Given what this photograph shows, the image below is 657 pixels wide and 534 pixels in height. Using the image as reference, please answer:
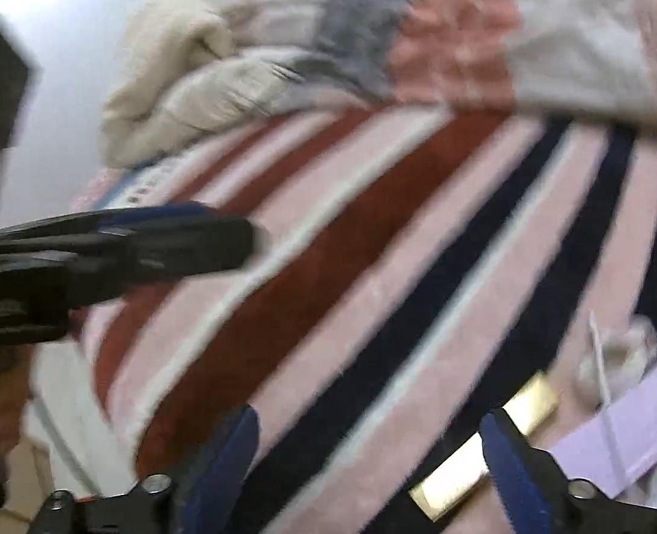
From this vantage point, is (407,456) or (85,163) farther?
(85,163)

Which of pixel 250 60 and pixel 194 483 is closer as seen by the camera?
pixel 194 483

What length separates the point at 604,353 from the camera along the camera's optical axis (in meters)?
0.14

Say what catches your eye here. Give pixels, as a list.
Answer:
- shiny gold-coloured bar (473, 447)

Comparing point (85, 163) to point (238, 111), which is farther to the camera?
point (85, 163)

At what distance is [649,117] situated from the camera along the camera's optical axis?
24.3cm

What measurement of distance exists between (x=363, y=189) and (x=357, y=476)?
240 mm

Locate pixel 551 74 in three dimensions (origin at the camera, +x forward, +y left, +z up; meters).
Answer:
(0.297, -0.221, 0.211)

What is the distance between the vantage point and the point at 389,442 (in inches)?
6.96

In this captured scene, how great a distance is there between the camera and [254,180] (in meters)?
0.42

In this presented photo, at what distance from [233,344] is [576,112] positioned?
401 millimetres

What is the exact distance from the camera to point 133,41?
521 mm

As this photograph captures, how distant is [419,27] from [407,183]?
9.33 inches

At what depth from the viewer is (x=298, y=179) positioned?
1.249ft

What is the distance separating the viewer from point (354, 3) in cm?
47.3

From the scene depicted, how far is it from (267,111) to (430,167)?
0.32 metres

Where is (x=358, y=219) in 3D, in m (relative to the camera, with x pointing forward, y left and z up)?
(0.303, -0.024, 0.039)

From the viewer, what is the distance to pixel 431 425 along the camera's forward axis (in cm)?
17.5
